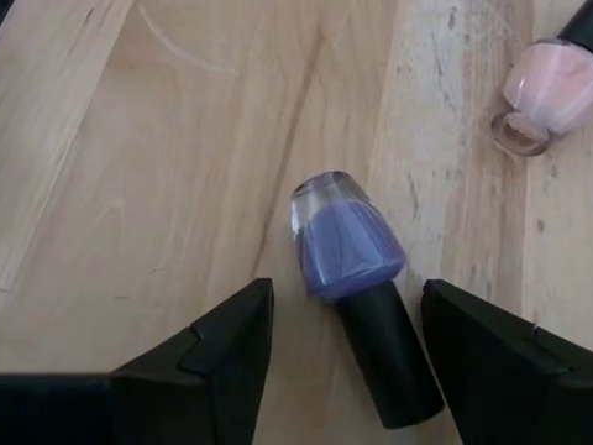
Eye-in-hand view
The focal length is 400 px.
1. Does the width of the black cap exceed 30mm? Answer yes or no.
No
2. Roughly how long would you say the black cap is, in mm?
32
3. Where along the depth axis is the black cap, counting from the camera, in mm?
92
